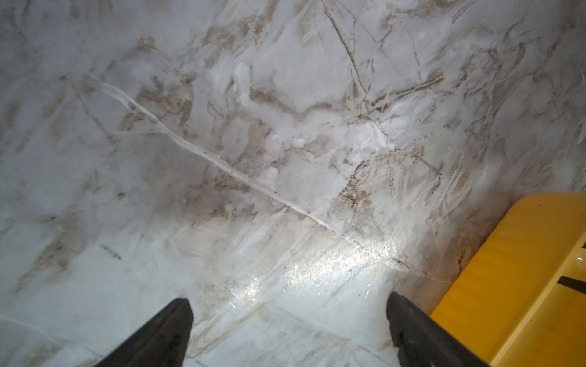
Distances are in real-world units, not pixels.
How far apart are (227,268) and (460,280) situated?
0.747 feet

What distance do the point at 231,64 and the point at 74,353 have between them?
0.241m

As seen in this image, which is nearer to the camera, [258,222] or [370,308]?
[258,222]

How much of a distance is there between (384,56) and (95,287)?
294 millimetres

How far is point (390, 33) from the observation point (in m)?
0.180

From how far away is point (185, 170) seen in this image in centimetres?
16.0

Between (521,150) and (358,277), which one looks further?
(521,150)

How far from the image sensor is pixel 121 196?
15.4 centimetres

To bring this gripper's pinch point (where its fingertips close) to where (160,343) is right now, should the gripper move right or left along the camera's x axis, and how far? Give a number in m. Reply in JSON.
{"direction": "left", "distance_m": 0.046}

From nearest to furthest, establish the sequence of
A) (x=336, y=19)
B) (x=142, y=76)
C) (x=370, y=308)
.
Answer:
(x=142, y=76), (x=336, y=19), (x=370, y=308)

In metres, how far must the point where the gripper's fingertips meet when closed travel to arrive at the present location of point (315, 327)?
0.120

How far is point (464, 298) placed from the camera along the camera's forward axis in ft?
0.630

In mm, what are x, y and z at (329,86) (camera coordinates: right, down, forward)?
(34, -83, 174)

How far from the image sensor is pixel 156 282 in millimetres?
164

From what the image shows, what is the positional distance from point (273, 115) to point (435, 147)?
0.516ft

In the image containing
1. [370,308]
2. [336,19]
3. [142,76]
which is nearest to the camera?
[142,76]

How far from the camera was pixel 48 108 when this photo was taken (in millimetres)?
142

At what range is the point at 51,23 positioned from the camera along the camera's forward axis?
138mm

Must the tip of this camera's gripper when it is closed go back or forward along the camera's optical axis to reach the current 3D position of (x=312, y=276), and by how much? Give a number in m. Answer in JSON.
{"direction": "forward", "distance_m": 0.091}

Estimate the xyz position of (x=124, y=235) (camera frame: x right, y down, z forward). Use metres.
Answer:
(-0.126, 0.031, 0.157)

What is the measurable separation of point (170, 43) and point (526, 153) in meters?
0.351

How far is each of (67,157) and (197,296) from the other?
0.135 meters

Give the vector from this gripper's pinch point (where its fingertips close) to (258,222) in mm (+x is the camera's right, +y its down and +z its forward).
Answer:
(-27, -26, 78)

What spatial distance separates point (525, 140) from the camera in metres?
0.217

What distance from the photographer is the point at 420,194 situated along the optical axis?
0.654 feet

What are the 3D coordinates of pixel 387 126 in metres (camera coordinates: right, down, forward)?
(0.089, -0.055, 0.187)
